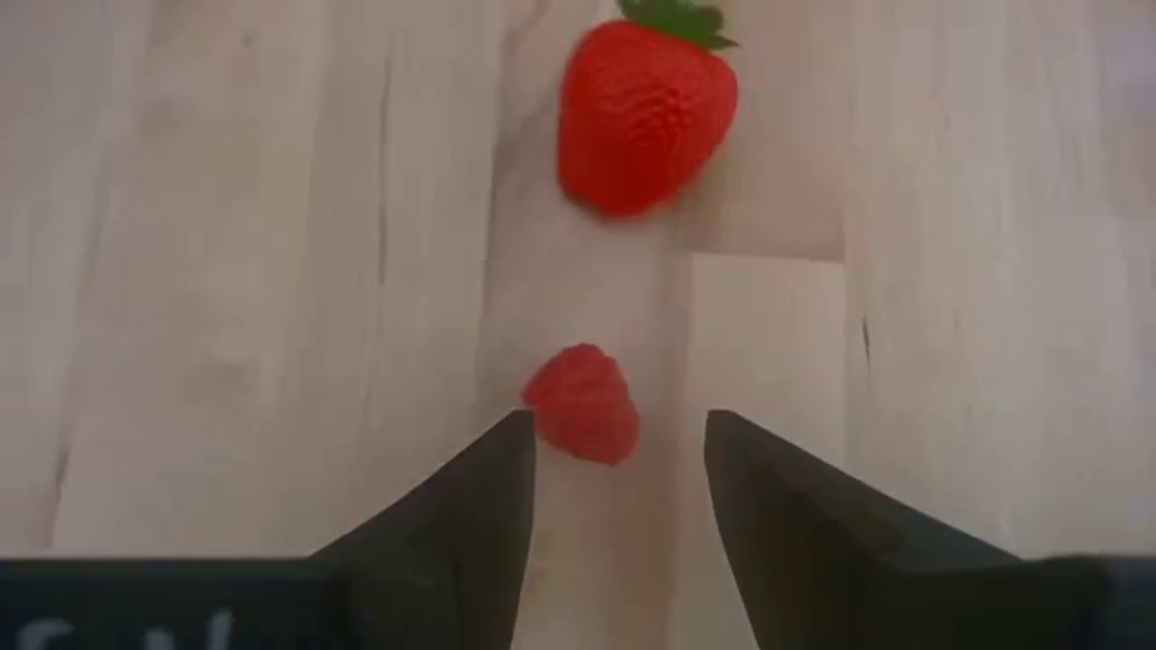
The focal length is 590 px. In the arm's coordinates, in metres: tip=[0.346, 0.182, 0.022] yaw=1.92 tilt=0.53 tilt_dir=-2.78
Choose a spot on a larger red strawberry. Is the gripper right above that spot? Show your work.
Larger red strawberry: at (645, 111)
Where the gripper would land: (623, 429)
Error right in the image ≈ 0.004 m
Error up in the image ≈ 0.067 m
Image right, in the arm's axes = (cos(yaw), sin(yaw)) = (cos(1.92), sin(1.92)) = (-0.342, 0.940)
Image up, in the arm's axes = (-sin(yaw), cos(yaw)) = (-0.940, -0.342)
Move = error right · image right + error up · image up = 0.004 · (-0.342, 0.940) + 0.067 · (-0.940, -0.342) = (-0.064, -0.019) m
Goal = tip + move = (0.346, 0.182) + (-0.064, -0.019) = (0.282, 0.163) m
Length of the move = √((-0.064)² + (-0.019)²) = 0.067 m
Lined up (within 0.02 m)? 0.067 ≥ 0.02, so no
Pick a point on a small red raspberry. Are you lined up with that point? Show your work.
Small red raspberry: at (582, 401)
Where the gripper would land: (623, 429)
Error right in the image ≈ -0.009 m
Error up in the image ≈ 0.007 m
Image right, in the arm's axes = (cos(yaw), sin(yaw)) = (cos(1.92), sin(1.92)) = (-0.342, 0.940)
Image up, in the arm's axes = (-sin(yaw), cos(yaw)) = (-0.940, -0.342)
Move = error right · image right + error up · image up = -0.009 · (-0.342, 0.940) + 0.007 · (-0.940, -0.342) = (-0.004, -0.011) m
Goal = tip + move = (0.346, 0.182) + (-0.004, -0.011) = (0.342, 0.171) m
Length of the move = √((-0.004)² + (-0.011)²) = 0.012 m
Lined up (within 0.02 m)? 0.012 < 0.02, so yes
